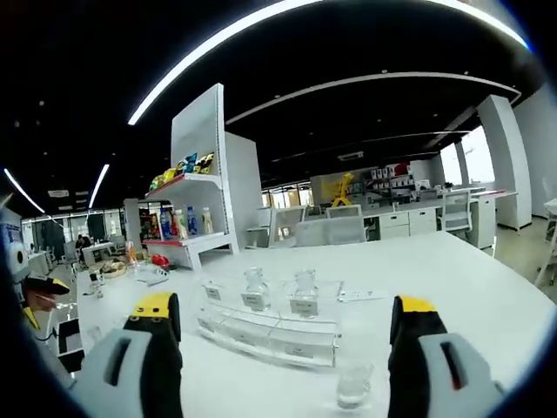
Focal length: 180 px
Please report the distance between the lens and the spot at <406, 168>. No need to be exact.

around 505cm

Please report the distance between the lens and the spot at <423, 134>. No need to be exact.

around 382cm

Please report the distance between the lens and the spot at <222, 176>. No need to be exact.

around 118cm

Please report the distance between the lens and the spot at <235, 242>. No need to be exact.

around 122cm

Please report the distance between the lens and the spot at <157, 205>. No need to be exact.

around 618cm

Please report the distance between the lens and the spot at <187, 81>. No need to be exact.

around 179cm

